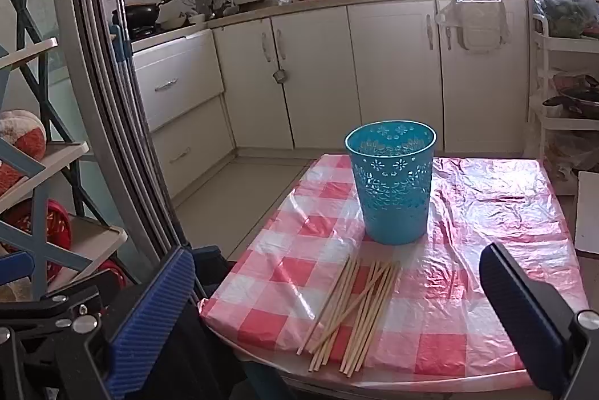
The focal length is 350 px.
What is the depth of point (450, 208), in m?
0.580
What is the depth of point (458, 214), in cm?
56.3
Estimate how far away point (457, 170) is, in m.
0.690
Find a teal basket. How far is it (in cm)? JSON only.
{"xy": [401, 159], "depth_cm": 44.6}
